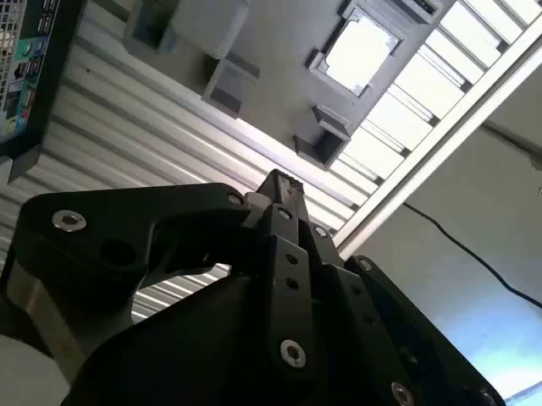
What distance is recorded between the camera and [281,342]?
0.063m

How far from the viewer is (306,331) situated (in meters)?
0.069

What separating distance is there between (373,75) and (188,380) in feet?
0.977

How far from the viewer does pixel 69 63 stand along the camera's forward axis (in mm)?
293

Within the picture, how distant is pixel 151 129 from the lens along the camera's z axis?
0.327 meters

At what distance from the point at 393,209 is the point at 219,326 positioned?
34.4 centimetres

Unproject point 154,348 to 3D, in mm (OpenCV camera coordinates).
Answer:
(-20, 26, 59)

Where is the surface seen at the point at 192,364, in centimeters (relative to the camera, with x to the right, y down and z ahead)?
(-1.4, 2.9, 5.9)

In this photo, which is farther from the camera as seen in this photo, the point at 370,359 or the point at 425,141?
the point at 425,141

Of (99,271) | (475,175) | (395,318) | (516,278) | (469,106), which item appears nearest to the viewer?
(99,271)

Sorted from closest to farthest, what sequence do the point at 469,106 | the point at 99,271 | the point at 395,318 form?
1. the point at 99,271
2. the point at 395,318
3. the point at 469,106

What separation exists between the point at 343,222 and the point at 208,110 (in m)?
0.195

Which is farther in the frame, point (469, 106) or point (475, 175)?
point (475, 175)

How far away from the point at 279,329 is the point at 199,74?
0.907ft

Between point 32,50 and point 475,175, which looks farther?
point 475,175

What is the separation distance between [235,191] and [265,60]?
0.214 metres

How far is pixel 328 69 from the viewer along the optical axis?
28.2 cm

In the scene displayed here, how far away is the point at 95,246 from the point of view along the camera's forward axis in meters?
0.068

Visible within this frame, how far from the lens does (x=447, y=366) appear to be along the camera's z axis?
3.15 inches

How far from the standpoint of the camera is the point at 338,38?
26.9 centimetres

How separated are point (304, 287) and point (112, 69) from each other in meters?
0.297

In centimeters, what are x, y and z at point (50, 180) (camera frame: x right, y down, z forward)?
(-23.4, -2.3, 35.3)

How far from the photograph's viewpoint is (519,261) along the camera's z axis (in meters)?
1.534
